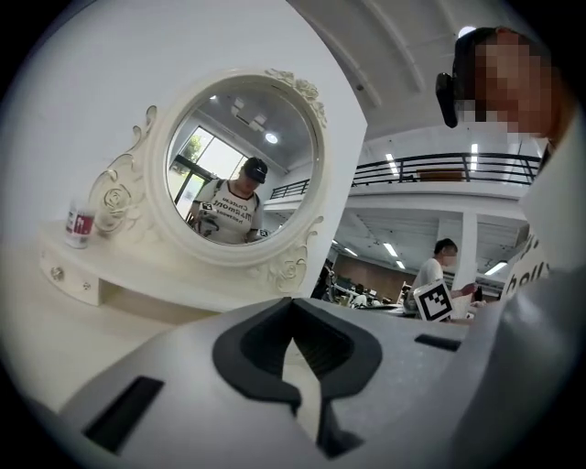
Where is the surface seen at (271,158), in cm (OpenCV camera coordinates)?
(-7.3, -25.5, 43.9)

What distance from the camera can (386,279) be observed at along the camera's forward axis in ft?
17.174

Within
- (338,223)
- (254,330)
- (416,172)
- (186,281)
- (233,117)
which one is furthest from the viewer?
(416,172)

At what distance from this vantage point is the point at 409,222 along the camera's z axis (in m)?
2.674

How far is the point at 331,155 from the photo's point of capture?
502mm

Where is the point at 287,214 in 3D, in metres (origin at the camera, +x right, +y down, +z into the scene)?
(-0.019, -0.057, 0.458)

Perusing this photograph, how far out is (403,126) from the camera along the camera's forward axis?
274.2 cm

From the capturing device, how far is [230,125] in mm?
339

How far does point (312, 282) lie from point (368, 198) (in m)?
2.906

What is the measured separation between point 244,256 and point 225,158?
0.291 m

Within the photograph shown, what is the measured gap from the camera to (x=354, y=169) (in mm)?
701

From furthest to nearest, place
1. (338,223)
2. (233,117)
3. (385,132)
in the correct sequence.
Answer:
(385,132) > (338,223) > (233,117)

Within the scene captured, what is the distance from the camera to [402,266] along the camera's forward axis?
4.985 meters

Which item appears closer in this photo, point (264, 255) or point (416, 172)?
point (264, 255)

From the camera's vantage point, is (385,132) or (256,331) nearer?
(256,331)

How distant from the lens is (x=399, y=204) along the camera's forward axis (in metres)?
2.197

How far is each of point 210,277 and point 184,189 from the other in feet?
0.768

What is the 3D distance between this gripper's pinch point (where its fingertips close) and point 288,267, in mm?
335

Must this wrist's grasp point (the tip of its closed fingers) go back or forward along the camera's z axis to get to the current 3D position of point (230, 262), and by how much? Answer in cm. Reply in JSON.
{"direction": "forward", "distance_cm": 22.1}

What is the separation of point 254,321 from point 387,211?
323.2cm

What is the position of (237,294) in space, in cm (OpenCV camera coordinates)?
(-14.7, 16.8, 33.5)

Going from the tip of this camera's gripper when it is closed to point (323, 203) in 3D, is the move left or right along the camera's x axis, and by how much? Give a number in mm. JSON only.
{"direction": "right", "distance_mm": 118}

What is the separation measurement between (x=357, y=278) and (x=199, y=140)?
6592 mm

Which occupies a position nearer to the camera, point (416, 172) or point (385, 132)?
point (416, 172)

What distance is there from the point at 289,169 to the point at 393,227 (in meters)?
3.950

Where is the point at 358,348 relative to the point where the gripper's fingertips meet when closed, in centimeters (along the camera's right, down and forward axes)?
(2.0, -0.4, -6.5)

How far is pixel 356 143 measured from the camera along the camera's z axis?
2.260 ft
